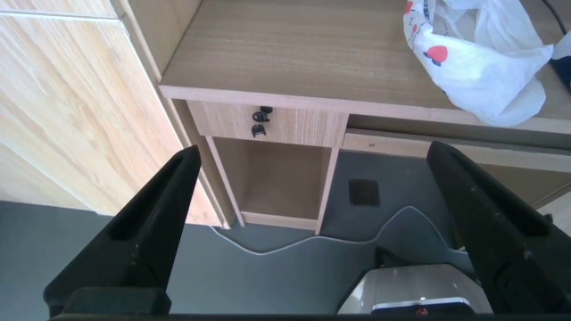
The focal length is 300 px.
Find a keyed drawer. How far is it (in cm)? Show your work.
Location: (296, 126)
Edges: (193, 117), (344, 130)
Size in the image = √((344 − 193)² + (130 − 117)²) = 152 px
Real size ≈ 28.4 cm
Distance = focal length × real size ÷ size in the image = 300 × 28.4 ÷ 152 = 56.1 cm
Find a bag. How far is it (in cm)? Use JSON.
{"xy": [483, 53], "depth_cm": 38.8}
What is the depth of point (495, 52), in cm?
38.9
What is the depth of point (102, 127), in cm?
58.9
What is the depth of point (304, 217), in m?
0.945
